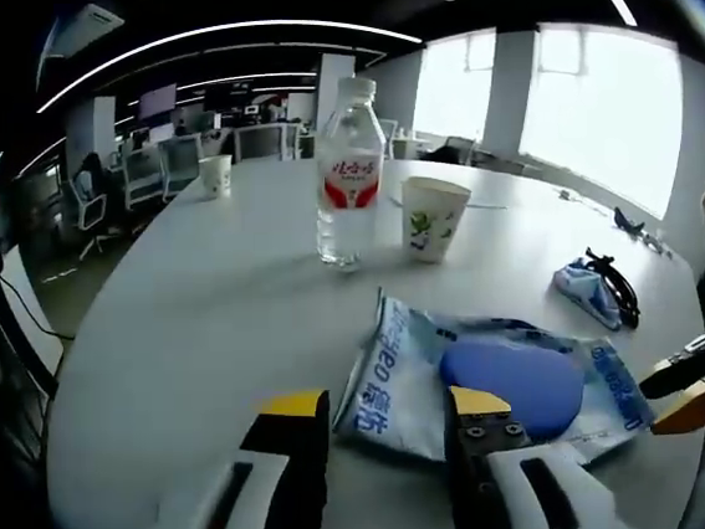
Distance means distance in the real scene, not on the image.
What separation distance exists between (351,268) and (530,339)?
172 millimetres

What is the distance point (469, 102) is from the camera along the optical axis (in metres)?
2.806

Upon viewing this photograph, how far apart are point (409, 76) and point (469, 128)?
1.824 metres

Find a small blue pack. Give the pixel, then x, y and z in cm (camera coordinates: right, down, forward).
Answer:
(594, 287), at (26.5, 2.1, 19.8)

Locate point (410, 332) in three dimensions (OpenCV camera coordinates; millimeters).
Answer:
(38, 44, 166)

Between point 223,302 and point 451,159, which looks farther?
point 451,159

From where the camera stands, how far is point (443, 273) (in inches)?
10.08

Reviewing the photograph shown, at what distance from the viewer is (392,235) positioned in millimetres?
330

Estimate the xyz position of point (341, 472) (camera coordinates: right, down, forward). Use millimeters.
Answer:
(-8, 97, 96)

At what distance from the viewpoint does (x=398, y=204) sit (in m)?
0.452

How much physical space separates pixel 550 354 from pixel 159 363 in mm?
280

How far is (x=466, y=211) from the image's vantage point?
45.3 cm

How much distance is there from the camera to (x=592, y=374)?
0.124 m

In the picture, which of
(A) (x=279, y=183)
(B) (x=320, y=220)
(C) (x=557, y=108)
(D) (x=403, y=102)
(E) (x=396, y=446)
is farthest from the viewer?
(D) (x=403, y=102)

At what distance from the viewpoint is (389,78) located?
4.274 meters

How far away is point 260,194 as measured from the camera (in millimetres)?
483

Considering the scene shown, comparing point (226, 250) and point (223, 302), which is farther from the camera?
point (226, 250)

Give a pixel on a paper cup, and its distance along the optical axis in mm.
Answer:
[433,217], 245 mm

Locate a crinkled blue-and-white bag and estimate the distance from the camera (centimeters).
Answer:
(404, 390), 12.9 centimeters

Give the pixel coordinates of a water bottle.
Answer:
[347, 173]

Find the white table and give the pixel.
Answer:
(203, 309)

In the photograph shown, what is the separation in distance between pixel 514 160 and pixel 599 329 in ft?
8.540
